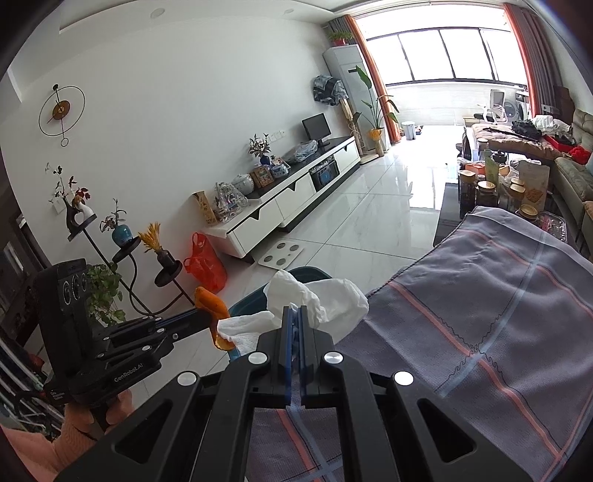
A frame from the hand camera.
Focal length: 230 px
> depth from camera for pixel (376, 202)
About 1.85m
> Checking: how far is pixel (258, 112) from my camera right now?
About 1.89m
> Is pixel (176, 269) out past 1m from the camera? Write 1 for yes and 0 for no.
1
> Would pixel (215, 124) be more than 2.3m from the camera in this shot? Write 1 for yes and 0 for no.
0
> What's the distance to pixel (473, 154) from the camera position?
About 1.02m
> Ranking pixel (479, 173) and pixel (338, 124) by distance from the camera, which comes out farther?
Pixel (338, 124)
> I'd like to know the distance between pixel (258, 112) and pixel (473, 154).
About 1.89m
